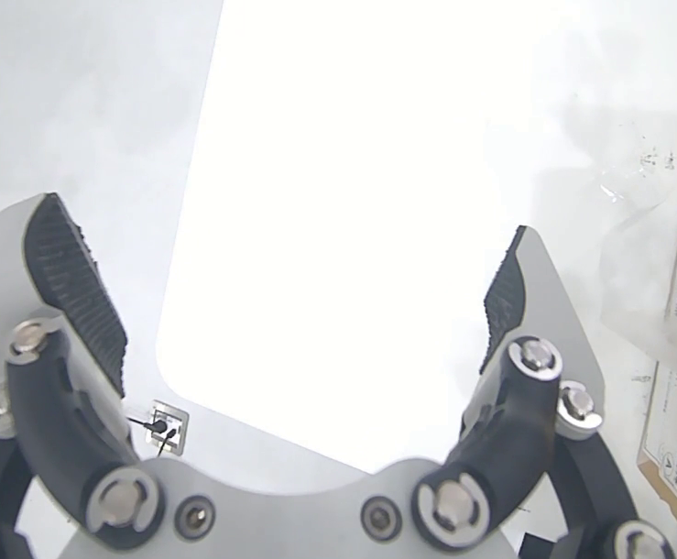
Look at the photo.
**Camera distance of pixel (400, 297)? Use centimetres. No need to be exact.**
40 centimetres

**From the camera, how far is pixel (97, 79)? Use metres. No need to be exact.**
1.15 metres

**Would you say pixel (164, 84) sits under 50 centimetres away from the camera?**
no

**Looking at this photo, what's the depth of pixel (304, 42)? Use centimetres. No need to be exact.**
39 centimetres

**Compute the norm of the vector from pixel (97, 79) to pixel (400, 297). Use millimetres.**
1225 millimetres

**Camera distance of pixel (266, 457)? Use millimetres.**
1108 millimetres

